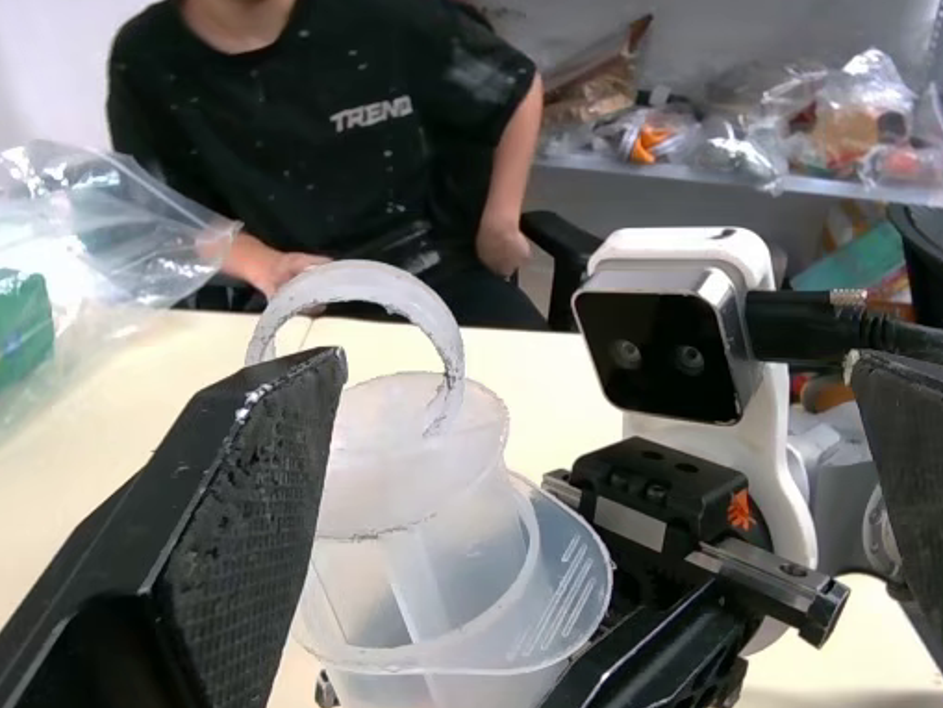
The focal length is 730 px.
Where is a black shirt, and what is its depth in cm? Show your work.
Pixel: (314, 136)
Edges: (129, 21), (487, 175)
Size in the image = √((487 - 129)² + (175 - 21)²) = 390 px
True size ≈ 47.2 cm
Distance from the camera = focal length × true size / size in the image = 730 × 47.2 / 390 = 88.3 cm
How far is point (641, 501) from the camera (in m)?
0.176
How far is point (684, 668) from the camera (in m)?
0.143
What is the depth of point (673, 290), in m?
0.177
